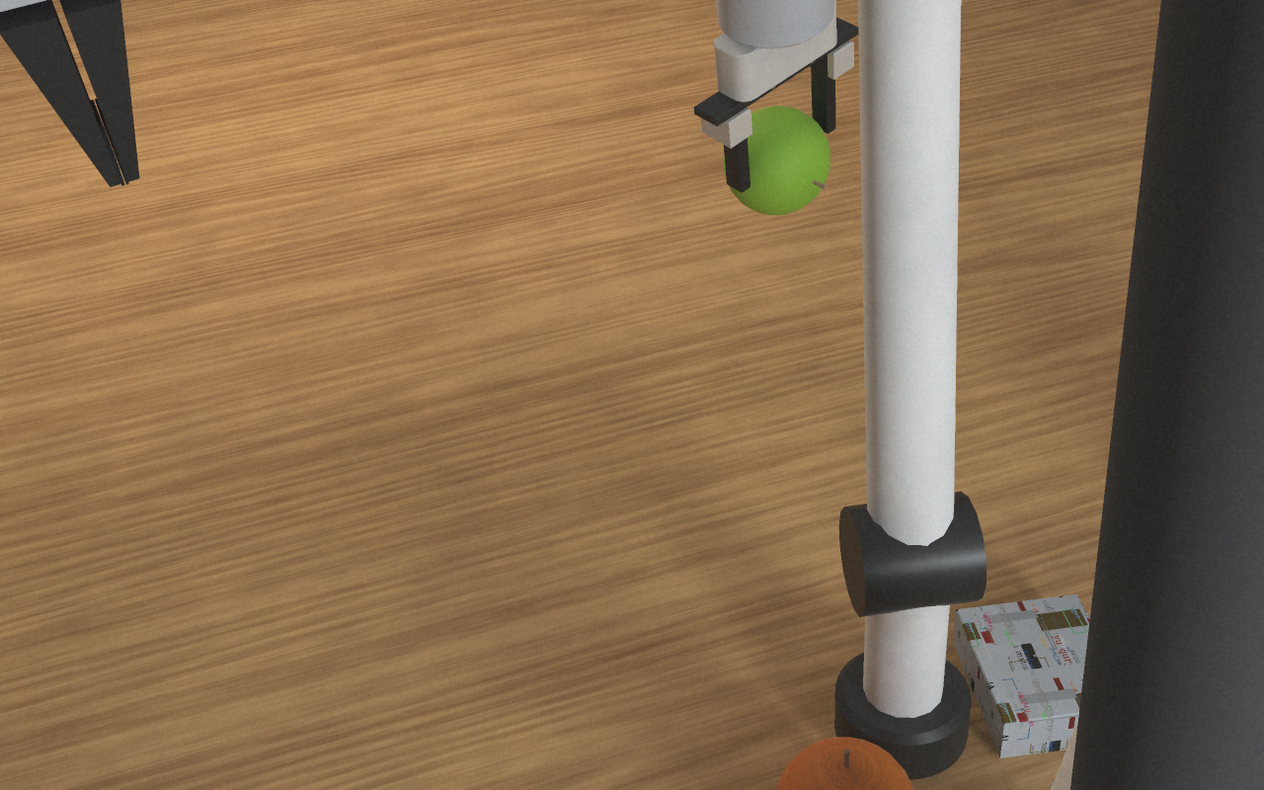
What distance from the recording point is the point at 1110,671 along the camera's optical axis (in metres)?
0.413

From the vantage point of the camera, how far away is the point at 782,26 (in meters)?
0.806

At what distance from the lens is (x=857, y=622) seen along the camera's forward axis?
2.779ft

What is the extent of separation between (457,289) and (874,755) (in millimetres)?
639

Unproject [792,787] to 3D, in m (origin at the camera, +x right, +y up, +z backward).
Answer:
(0.078, -0.190, -0.684)

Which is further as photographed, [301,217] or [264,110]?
[264,110]

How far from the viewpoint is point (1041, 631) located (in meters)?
0.792

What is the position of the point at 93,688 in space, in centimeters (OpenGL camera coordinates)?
(-32.4, -17.7, -84.7)

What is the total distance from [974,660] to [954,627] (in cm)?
3.7

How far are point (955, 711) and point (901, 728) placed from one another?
3.1 cm

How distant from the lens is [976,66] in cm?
151.2

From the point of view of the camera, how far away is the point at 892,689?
0.730 metres

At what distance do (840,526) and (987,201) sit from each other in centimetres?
63.4

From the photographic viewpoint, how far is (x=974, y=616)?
2.640 feet

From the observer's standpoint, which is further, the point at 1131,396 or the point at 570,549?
the point at 570,549

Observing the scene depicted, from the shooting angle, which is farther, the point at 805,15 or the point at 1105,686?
the point at 805,15

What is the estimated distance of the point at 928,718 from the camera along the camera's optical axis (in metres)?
0.738

